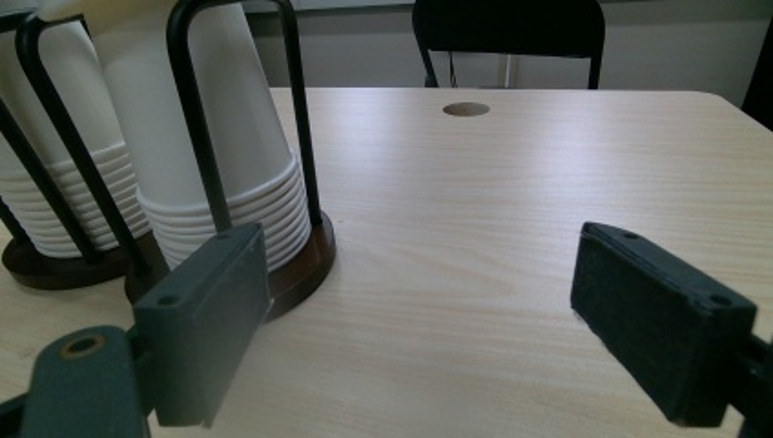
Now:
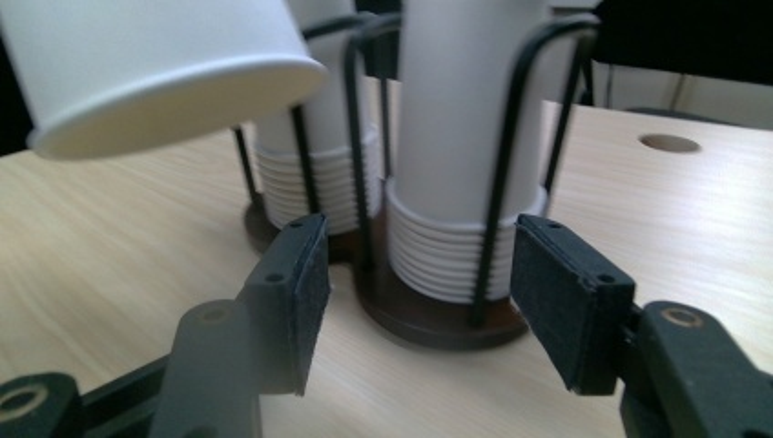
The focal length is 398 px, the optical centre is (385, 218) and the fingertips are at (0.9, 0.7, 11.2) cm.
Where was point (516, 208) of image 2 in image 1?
[255, 179]
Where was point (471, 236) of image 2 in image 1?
[211, 215]
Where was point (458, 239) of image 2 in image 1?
[200, 221]
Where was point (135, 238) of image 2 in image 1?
out of view
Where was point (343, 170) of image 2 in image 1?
[81, 181]
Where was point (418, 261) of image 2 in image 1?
[176, 252]
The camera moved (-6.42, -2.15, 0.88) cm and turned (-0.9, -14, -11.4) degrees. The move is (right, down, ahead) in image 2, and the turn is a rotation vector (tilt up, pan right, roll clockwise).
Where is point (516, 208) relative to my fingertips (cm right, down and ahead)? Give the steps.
Same point in image 1: (255, 179)
Lens distortion: small
Without the rotation = (255, 179) rotated by (0.9, 14, 11.4) degrees = (366, 160)
Parallax in x = 366 - 516 = -150 px
Pixels from centre = 366 - 385 = -19 px
Depth = (focal length * move right - pixels from centre * move ahead) / parallax = (398 * (-6.42) - (-19) * 0.88) / (-150) = (-2555.16 - (-16.72)) / (-150) = -2538.44 / (-150) = 16.9 cm
Right of the camera = (x - centre x) * depth / focal length = (516 - 385) * 16.9 / 398 = 5.6 cm
Down from the camera = (y - centre y) * depth / focal length = (208 - 218) * 16.9 / 398 = -0.4 cm
Offset = (right, down, depth) - fingertips = (5.6, -0.4, 16.9) - (0.9, 0.7, 11.2) = (4.7, -1.1, 5.7) cm
If I closed now, would that point be between the fingertips? no
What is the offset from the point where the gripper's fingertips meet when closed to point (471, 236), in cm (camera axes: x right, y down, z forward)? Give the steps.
Same point in image 1: (211, 215)
Lens distortion: small
Without the rotation = (211, 215) rotated by (0.9, 14, 11.4) degrees = (321, 186)
Parallax in x = 321 - 471 = -150 px
Pixels from centre = 321 - 385 = -64 px
Depth = (focal length * move right - pixels from centre * move ahead) / parallax = (398 * (-6.42) - (-64) * 0.88) / (-150) = (-2555.16 - (-56.32)) / (-150) = -2498.84 / (-150) = 16.7 cm
Right of the camera = (x - centre x) * depth / focal length = (471 - 385) * 16.7 / 398 = 3.6 cm
Down from the camera = (y - centre y) * depth / focal length = (236 - 218) * 16.7 / 398 = 0.8 cm
Offset = (right, down, depth) - fingertips = (3.6, 0.8, 16.7) - (0.9, 0.7, 11.2) = (2.7, 0.1, 5.5) cm
If I closed now, would that point be between the fingertips? no
